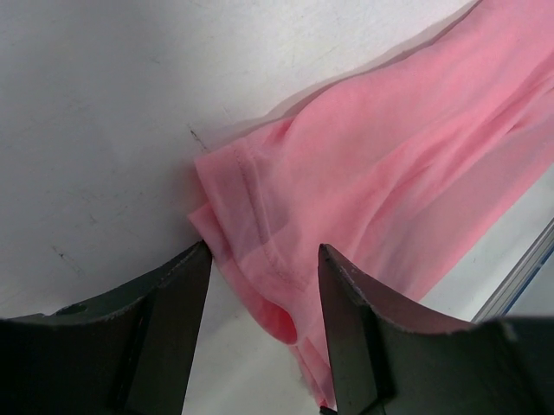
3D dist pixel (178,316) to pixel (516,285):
536 millimetres
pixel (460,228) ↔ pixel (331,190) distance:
177 millimetres
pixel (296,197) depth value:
165 millimetres
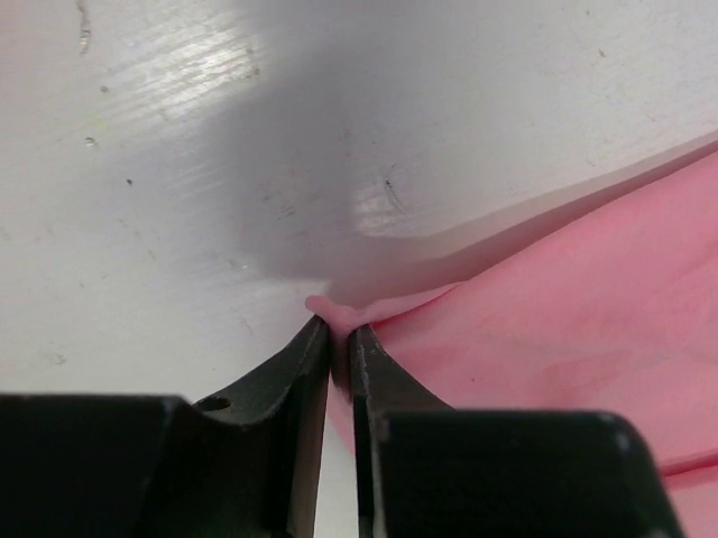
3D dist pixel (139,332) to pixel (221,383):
40 millimetres
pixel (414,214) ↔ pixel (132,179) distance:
96 millimetres
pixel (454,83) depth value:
141 millimetres
